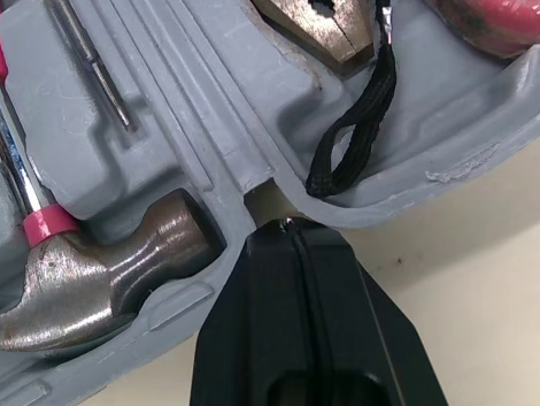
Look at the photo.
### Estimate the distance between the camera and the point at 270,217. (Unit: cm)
10.4

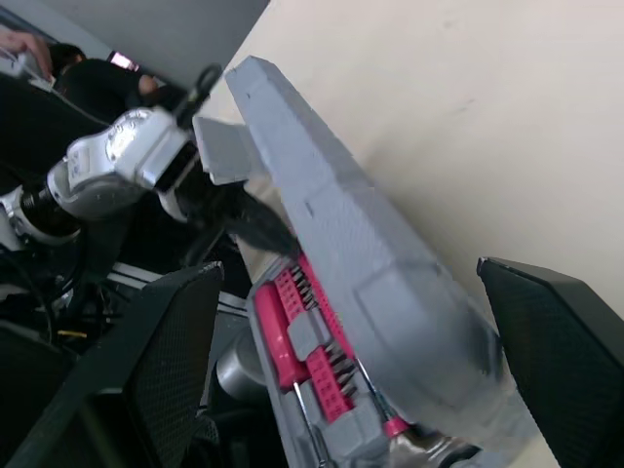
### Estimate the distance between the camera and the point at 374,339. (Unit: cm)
9.0

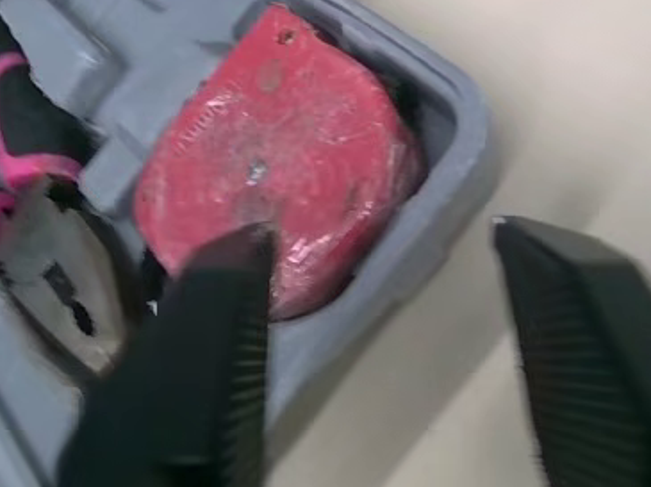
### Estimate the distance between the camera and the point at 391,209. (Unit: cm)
12.3

